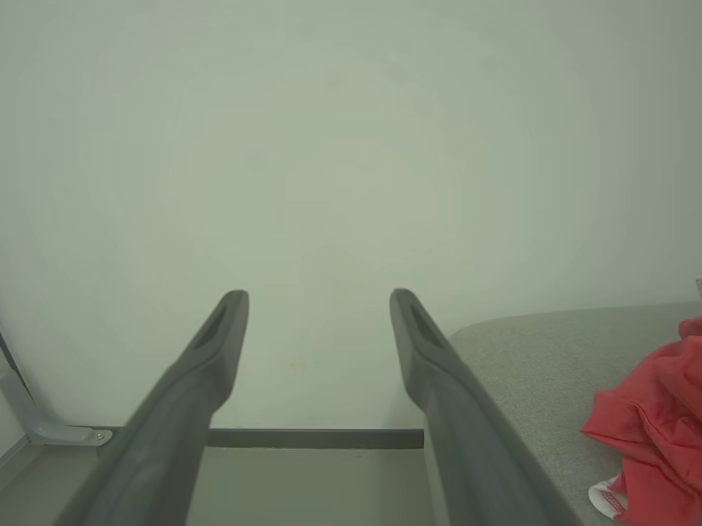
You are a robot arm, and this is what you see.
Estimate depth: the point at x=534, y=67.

48.5 cm

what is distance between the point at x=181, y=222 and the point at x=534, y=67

57.1 cm

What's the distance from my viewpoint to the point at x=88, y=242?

63.6 cm

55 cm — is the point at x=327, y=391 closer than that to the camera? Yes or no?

no

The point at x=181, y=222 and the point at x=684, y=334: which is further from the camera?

the point at x=181, y=222

